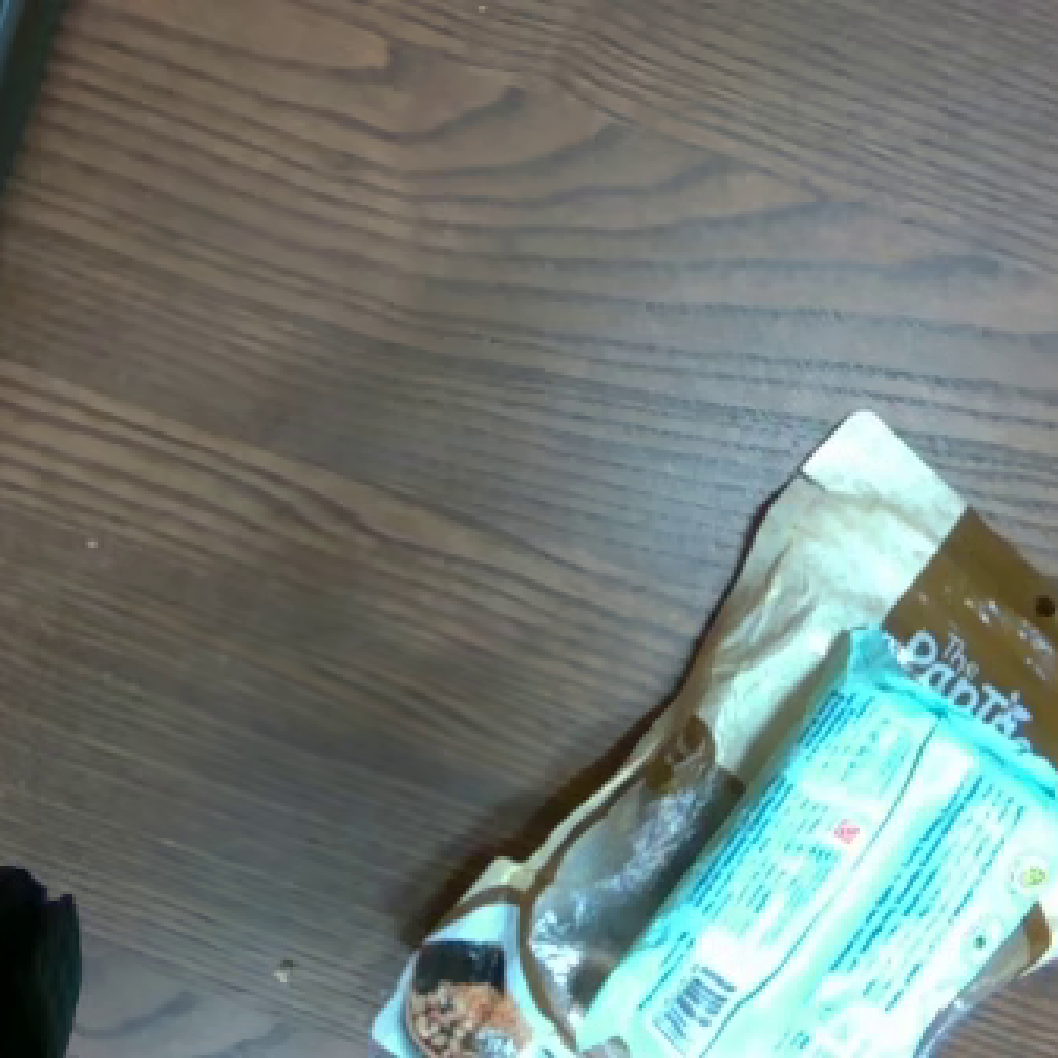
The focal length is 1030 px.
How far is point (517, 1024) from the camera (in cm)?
28.0
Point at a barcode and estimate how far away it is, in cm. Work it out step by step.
Location: (694, 1009)
Endpoints: (669, 1045), (719, 976)
Span in pixels = √((719 - 669)² + (1045 - 976)²) = 85 px
Real span ≈ 2.2 cm
Distance from the camera = focal length · real span / span in pixels = 1030 · 2.2 / 85 = 26.7 cm
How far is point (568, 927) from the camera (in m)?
0.273
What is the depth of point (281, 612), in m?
0.299
